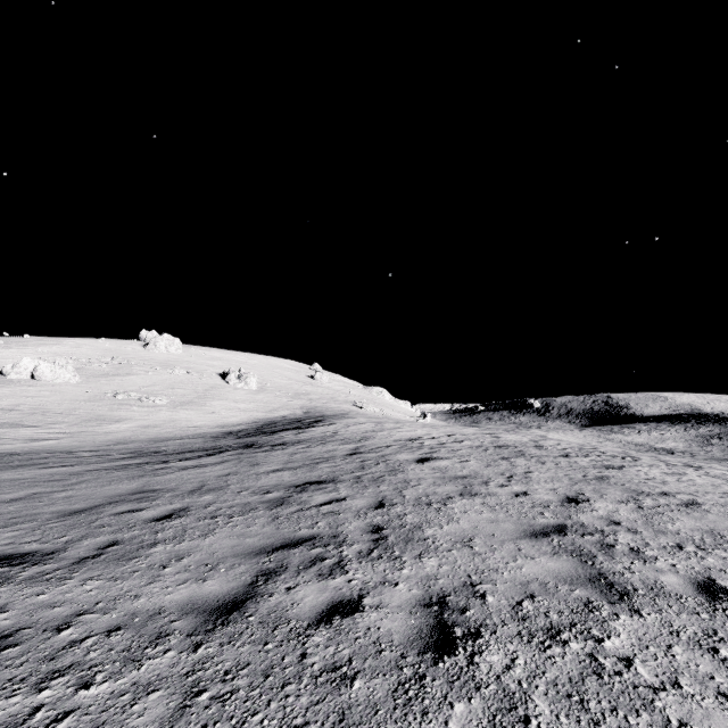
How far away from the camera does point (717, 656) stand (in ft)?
9.64

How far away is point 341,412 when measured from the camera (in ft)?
154

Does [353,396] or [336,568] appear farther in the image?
[353,396]

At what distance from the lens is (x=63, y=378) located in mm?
43250

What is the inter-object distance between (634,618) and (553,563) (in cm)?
117

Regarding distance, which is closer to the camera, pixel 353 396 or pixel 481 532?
pixel 481 532

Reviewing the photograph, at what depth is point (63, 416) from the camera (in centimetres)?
3170

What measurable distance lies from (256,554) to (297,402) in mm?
52053

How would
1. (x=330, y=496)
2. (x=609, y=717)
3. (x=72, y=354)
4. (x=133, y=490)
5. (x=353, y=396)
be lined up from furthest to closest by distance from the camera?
(x=353, y=396) > (x=72, y=354) > (x=133, y=490) > (x=330, y=496) > (x=609, y=717)

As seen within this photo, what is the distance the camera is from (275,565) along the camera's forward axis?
4.71 metres

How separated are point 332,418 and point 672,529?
32.4 m

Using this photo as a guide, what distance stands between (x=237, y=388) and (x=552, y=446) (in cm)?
4993

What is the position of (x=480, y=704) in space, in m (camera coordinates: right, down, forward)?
(0.79, 2.32, 2.47)

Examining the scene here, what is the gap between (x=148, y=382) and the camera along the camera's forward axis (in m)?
50.4

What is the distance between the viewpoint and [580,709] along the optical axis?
2.43m

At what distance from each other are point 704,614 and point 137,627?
5475 mm

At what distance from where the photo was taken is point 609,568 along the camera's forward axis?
451cm

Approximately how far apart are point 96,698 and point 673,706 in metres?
4.00

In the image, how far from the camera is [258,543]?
5500 mm

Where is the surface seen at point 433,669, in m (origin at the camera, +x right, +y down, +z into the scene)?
(0.54, 2.36, 2.81)

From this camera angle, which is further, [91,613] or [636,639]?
[91,613]

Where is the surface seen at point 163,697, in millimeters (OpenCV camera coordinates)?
(-1436, 2388, 2604)

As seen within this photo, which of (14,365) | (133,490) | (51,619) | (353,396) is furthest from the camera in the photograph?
(353,396)
